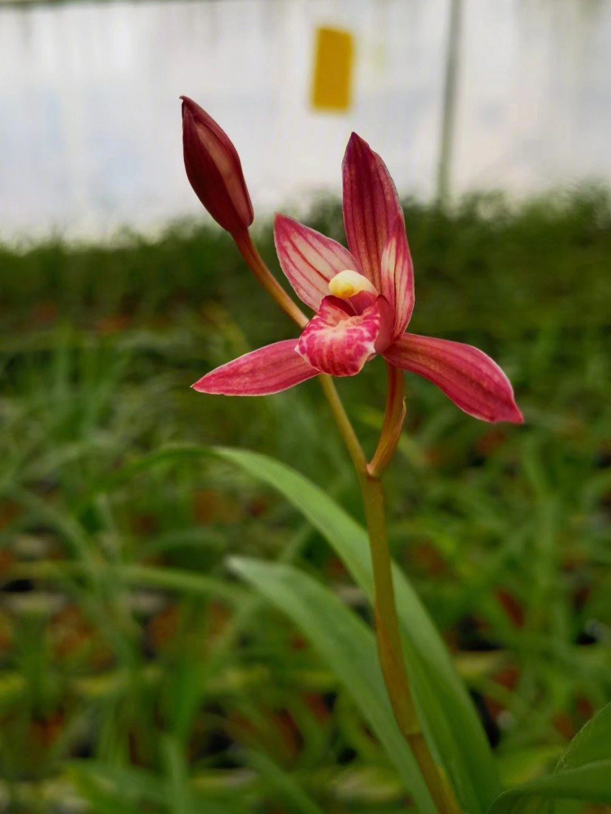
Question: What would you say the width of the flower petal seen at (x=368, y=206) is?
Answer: 0.9 centimeters

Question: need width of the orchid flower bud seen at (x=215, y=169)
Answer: 0.9 centimeters

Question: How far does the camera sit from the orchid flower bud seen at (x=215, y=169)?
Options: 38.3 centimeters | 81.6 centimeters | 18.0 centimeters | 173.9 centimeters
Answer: 18.0 centimeters

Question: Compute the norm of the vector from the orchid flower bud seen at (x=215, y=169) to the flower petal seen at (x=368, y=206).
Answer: 2.4 centimeters

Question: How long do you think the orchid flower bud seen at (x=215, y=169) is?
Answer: 2.3 centimeters

